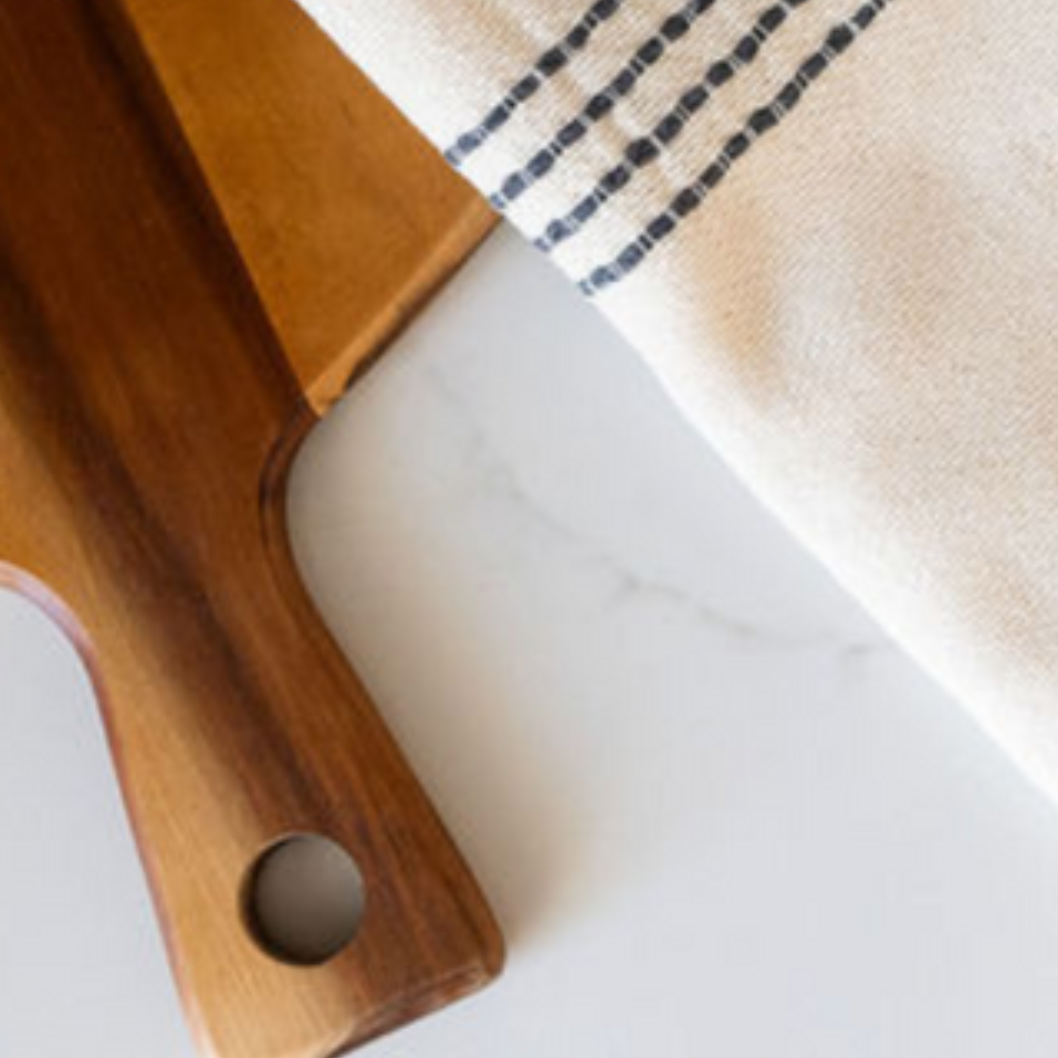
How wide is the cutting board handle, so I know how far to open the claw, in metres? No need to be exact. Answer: 0.05 m
